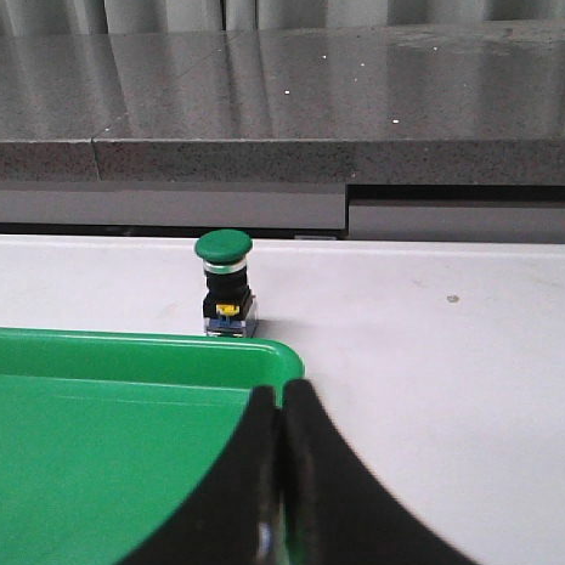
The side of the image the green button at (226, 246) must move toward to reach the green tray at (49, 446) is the left.
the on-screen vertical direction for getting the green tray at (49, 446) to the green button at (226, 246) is up
